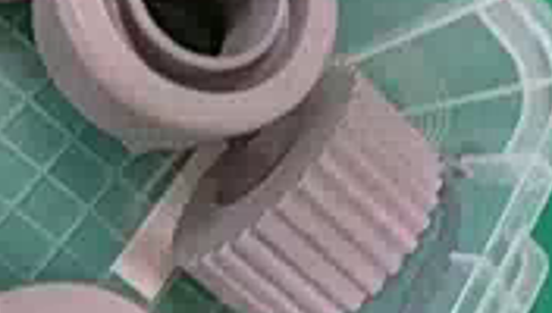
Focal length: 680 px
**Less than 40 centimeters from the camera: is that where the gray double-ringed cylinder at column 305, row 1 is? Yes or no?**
yes

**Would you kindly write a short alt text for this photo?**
Pinkish-gray plastic parts, one ribbed and one with smooth rings, rest in a clear bin over a green gridded surface.

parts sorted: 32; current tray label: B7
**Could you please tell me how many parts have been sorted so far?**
32 parts

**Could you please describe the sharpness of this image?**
Rather blurry and low resolution

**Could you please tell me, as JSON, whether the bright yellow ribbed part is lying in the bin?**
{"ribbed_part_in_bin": true, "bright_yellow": false, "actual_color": "pinkish gray"}

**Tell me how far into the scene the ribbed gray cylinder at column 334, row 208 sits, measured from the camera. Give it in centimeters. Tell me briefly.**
Looks like 23.3 centimeters.

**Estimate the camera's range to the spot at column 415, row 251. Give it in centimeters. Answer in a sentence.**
The spot at column 415, row 251 sits about 24.7 centimeters away.

